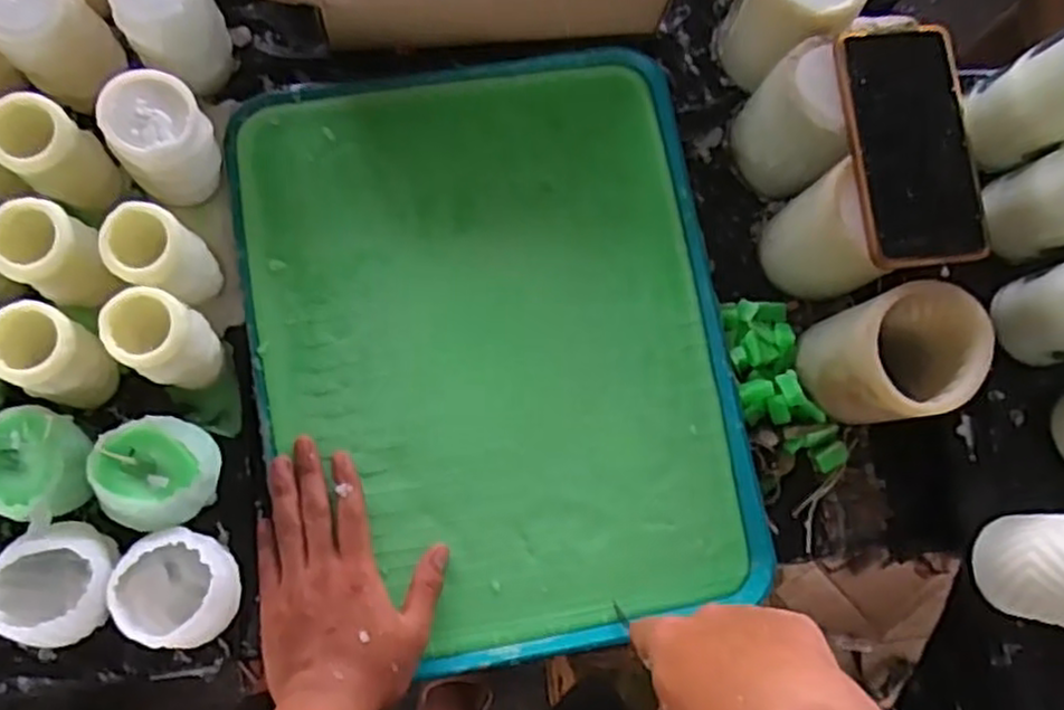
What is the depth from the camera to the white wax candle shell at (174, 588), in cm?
52.3
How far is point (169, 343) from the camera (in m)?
0.496
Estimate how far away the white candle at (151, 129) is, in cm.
53.6
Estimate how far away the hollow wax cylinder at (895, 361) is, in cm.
53.7
